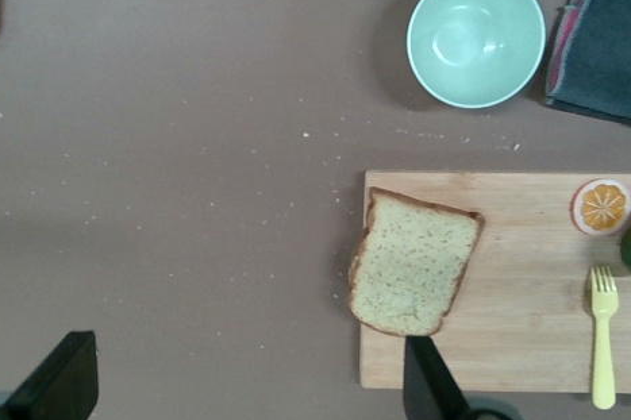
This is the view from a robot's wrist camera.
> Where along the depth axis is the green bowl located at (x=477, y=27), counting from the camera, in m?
Roughly 0.487m
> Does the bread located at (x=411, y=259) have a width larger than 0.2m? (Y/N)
N
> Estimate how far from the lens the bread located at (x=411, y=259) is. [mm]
Roughly 513mm
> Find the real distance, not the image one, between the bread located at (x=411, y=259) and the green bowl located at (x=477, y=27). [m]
Roughly 0.231m
